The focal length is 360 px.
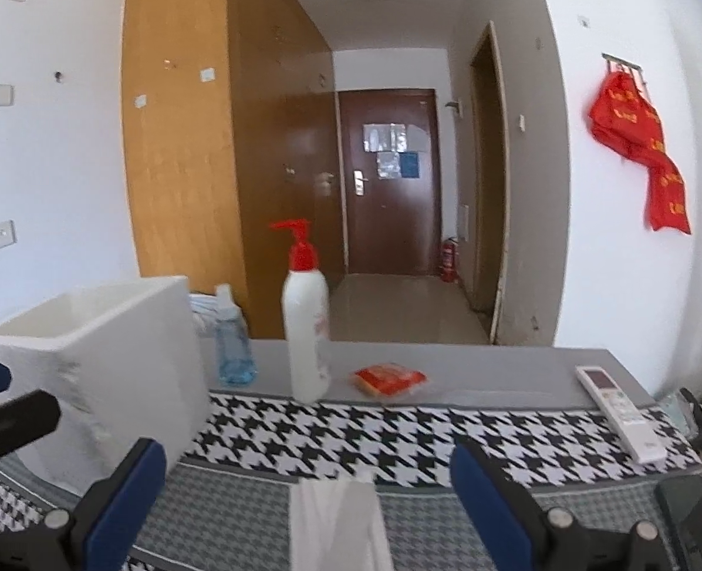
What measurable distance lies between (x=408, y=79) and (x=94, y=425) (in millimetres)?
4017

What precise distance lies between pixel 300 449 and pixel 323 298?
0.156 m

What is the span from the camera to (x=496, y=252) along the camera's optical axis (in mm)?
2641

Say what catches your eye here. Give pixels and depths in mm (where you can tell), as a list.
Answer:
- white pump bottle (307, 329): 363 mm
- tabletop (424, 361)
- small blue bottle (233, 346): 417 mm
- houndstooth cloth (365, 435): 334 mm
- folded white tissue (339, 534): 206 mm
- small red packet (389, 380): 392 mm

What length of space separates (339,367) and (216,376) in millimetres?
166

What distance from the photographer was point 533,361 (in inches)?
18.38

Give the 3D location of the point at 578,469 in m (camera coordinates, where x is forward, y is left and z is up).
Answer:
(0.259, -0.225, -0.161)

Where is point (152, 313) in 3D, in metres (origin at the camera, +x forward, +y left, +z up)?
(0.264, 0.162, -0.020)

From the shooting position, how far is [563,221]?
1.178 metres

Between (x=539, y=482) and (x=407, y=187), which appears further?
(x=407, y=187)

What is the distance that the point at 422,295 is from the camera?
323.7 cm

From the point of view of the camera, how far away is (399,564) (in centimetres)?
18.9

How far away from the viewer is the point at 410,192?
3706 mm

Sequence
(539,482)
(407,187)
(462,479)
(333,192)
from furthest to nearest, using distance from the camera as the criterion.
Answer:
(407,187)
(333,192)
(539,482)
(462,479)

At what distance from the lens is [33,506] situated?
0.614 feet

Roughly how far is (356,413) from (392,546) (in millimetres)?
173

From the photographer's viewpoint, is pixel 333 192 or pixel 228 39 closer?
pixel 228 39

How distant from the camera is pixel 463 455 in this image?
97 millimetres
